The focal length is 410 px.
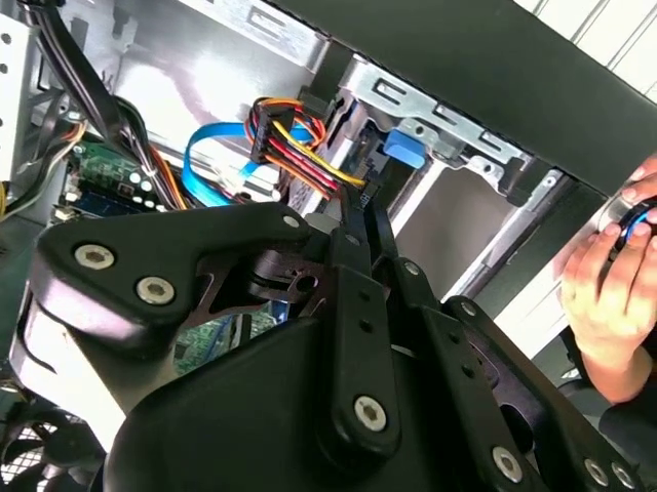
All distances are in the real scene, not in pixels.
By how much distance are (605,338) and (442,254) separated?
0.28 metres

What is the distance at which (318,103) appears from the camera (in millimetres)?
142

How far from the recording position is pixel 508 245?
182mm

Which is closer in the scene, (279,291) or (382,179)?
(279,291)

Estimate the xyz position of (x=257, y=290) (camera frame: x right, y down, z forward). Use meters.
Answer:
(-0.019, 0.013, 0.111)

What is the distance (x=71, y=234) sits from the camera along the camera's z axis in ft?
0.24

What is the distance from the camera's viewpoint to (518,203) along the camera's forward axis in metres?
0.17

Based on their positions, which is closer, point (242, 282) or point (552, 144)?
point (242, 282)

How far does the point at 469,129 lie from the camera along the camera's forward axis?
0.496ft

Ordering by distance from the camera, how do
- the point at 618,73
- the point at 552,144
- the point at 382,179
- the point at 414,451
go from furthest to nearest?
the point at 618,73 > the point at 382,179 > the point at 552,144 > the point at 414,451

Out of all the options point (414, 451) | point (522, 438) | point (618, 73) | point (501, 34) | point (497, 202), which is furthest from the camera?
point (618, 73)

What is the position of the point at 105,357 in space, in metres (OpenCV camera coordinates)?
(-0.038, 0.020, 0.069)

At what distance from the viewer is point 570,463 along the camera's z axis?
82mm

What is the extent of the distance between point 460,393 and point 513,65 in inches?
4.41

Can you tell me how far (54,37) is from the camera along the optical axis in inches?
6.31

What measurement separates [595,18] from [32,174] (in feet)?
1.44

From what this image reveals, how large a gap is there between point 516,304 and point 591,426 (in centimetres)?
37.3

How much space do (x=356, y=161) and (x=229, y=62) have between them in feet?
0.55

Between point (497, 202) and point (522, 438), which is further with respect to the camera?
point (497, 202)

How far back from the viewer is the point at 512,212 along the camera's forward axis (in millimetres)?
182

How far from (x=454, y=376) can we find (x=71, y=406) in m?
0.07

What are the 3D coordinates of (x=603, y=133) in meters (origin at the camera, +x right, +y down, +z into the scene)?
(0.103, -0.041, 0.151)

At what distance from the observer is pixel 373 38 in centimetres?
12.9
